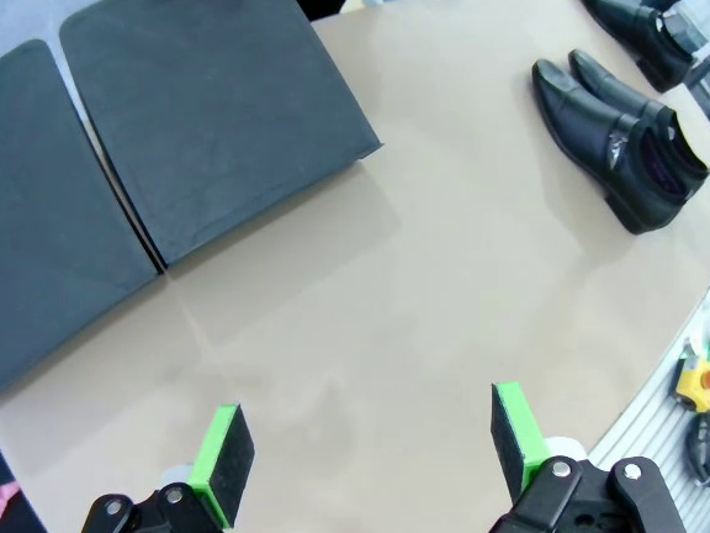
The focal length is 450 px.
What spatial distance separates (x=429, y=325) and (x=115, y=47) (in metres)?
0.38

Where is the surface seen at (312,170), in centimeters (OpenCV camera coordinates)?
(-3.6, -8.0, 37.0)

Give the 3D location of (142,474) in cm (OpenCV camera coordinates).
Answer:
(-18.5, 17.8, 32.9)

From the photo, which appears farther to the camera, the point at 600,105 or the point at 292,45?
the point at 600,105

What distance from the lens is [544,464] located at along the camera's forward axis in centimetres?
9.1

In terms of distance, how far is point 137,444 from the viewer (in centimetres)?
33.5

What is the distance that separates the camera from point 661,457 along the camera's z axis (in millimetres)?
594

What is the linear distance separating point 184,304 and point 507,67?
19.74 inches

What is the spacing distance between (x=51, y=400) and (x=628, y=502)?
0.42 meters

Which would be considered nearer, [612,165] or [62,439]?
[62,439]

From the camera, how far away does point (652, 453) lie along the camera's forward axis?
59.2cm

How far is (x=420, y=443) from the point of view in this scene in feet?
1.28

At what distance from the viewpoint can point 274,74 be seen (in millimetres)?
363

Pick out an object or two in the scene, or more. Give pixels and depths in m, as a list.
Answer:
- stand [213, 96]: 0.343 m

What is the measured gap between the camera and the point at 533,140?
52.1 cm

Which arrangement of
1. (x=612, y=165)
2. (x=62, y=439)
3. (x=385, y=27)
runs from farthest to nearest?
(x=385, y=27)
(x=612, y=165)
(x=62, y=439)

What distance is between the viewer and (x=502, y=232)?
1.545 feet
